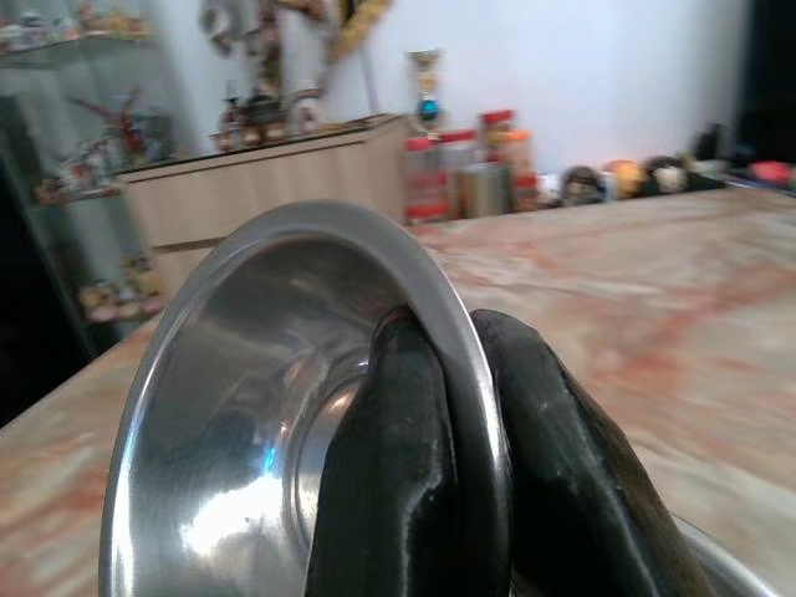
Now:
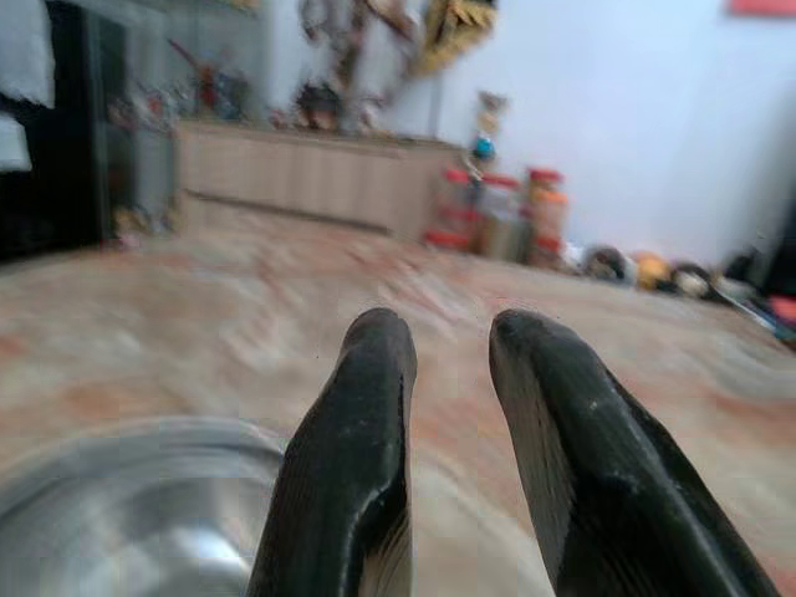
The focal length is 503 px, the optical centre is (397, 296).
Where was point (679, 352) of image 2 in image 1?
[735, 245]
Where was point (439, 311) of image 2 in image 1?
[493, 283]
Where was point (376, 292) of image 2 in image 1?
hidden
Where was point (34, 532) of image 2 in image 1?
out of view
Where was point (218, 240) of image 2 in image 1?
hidden
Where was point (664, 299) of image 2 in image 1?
[673, 198]
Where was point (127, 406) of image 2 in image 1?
hidden
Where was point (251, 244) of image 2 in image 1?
hidden
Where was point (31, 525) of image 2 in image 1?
out of view
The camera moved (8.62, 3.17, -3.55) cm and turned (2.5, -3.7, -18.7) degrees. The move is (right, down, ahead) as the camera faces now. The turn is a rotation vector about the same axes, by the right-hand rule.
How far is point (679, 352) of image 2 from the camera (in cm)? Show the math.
Same point in image 1: (735, 245)
Lens distortion: small
With the camera's turn undone = (735, 245) rotated by (-2.5, 3.7, 18.7) degrees = (779, 387)
Parallax in x = 779 - 679 = 100 px
Pixels from centre = 779 - 397 = 382 px
Depth = (focal length * move right - pixels from centre * move ahead) / parallax = (503 * 8.62 - 382 * (-3.55)) / 100 = (4335.86 - (-1356.1)) / 100 = 5691.96 / 100 = 56.9 cm
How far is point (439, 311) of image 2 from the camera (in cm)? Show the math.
Same point in image 1: (493, 283)
Lens distortion: small
With the camera's turn undone = (493, 283) rotated by (-2.5, 3.7, 18.7) degrees = (522, 342)
Parallax in x = 522 - 439 = 83 px
Pixels from centre = 522 - 397 = 125 px
Depth = (focal length * move right - pixels from centre * move ahead) / parallax = (503 * 8.62 - 125 * (-3.55)) / 83 = (4335.86 - (-443.75)) / 83 = 4779.61 / 83 = 57.6 cm
